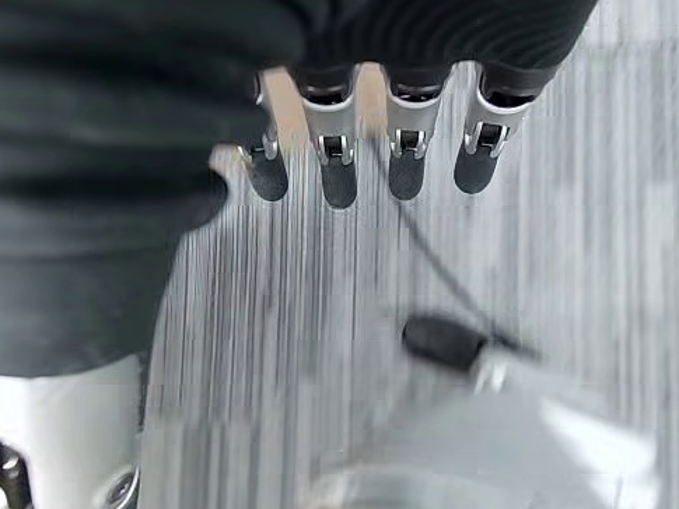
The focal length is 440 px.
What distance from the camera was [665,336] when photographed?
53.1 centimetres

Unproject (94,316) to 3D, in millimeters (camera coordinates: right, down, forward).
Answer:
(-37, 10, 65)

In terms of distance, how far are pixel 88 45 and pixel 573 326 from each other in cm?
60.1

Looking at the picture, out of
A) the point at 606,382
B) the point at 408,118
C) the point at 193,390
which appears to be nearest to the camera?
the point at 408,118

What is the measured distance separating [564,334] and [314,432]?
1.114 ft

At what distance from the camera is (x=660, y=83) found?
0.59m

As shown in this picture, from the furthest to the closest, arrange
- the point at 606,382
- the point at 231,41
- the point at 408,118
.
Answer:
the point at 606,382
the point at 408,118
the point at 231,41

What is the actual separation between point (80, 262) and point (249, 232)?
23.52 inches

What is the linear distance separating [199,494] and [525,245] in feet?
1.79

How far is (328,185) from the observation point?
0.606 feet

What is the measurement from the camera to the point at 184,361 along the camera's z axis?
619 millimetres

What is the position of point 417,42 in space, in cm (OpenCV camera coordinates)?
(1.3, -3.5, 7.8)

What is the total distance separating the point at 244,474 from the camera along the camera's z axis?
1.860 ft

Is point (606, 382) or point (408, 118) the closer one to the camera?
point (408, 118)

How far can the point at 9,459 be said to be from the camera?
6.5 cm

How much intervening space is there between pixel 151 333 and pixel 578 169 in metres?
0.62

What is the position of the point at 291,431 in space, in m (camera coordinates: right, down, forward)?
(-0.064, 0.238, 0.571)

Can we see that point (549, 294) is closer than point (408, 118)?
No

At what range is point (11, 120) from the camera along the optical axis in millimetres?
48

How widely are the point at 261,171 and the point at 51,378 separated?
4.43 inches

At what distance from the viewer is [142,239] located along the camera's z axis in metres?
0.06

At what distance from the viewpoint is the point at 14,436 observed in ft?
0.21

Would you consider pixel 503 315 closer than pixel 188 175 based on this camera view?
No
